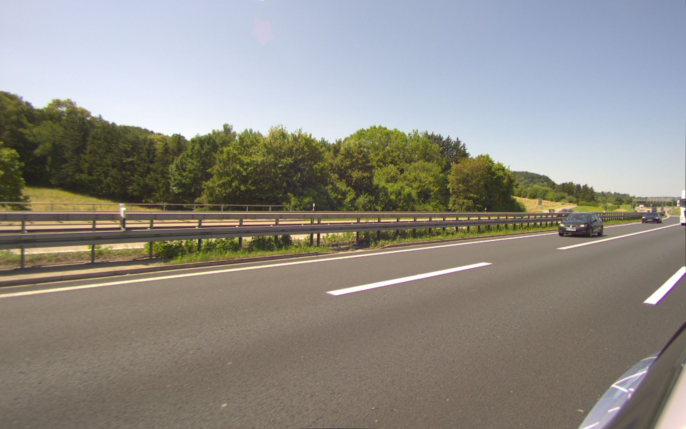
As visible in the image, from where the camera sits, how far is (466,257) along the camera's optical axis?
1126 centimetres

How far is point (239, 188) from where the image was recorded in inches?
1295

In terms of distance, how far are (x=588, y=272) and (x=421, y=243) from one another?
8.07m

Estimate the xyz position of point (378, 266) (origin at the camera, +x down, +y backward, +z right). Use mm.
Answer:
(1427, -9364, 1060)

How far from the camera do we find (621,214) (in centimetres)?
4697

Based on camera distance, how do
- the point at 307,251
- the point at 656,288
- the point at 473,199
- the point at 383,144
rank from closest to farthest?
1. the point at 656,288
2. the point at 307,251
3. the point at 473,199
4. the point at 383,144

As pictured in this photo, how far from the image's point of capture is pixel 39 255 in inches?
354

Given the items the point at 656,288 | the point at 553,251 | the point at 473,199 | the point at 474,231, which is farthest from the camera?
the point at 473,199

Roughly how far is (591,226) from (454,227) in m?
7.63

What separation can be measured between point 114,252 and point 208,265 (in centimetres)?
270

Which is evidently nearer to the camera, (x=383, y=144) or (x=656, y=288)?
(x=656, y=288)

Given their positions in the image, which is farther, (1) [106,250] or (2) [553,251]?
(2) [553,251]

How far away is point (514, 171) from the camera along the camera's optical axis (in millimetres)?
64589

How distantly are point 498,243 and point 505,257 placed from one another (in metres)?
5.16

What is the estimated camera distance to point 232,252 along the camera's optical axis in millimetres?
10703

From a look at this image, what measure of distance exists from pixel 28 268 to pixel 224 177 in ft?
89.4

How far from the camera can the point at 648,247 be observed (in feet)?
48.1

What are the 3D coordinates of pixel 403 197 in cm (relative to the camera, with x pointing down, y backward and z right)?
(-153, -4358, 799)

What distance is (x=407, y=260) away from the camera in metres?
10.7

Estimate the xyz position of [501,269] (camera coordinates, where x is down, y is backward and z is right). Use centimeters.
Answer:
(146, -912, 418)

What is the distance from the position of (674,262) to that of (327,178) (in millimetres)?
31047

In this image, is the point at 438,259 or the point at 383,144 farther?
the point at 383,144

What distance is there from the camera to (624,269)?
906 centimetres
